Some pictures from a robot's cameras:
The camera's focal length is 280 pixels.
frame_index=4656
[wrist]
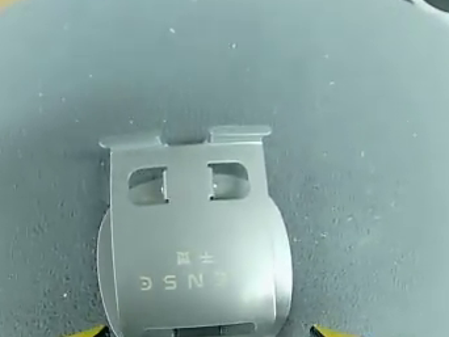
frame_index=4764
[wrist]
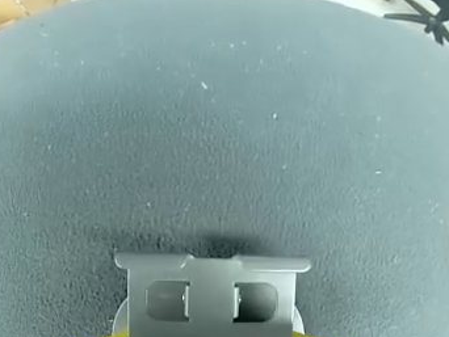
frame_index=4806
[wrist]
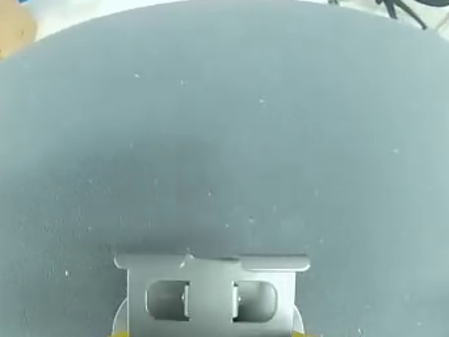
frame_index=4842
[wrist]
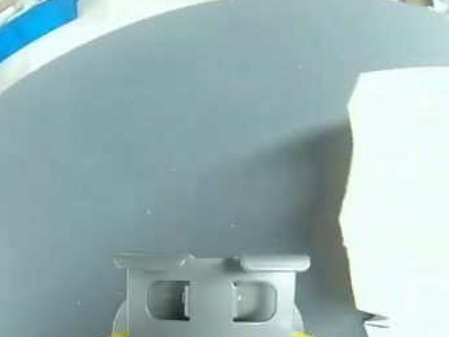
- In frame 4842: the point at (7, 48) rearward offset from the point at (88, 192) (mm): 1129
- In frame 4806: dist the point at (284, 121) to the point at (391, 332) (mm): 166
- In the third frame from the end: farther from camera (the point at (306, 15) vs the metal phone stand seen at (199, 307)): point at (306, 15)
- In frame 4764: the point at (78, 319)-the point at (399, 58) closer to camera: point at (78, 319)
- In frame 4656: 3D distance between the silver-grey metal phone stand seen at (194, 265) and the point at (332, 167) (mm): 82
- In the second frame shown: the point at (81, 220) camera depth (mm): 109
